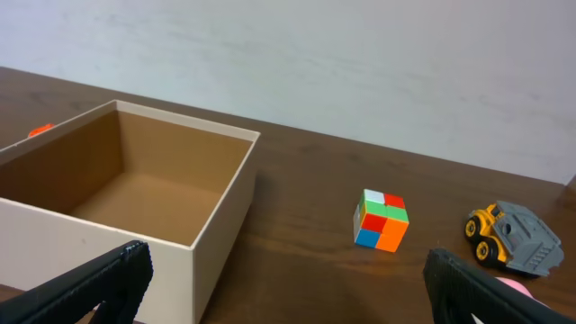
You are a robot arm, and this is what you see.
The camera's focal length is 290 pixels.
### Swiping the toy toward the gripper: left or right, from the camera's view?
Left.

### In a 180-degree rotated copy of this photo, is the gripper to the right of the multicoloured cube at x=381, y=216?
Yes.

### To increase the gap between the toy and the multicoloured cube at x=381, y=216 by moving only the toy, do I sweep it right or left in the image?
Right.

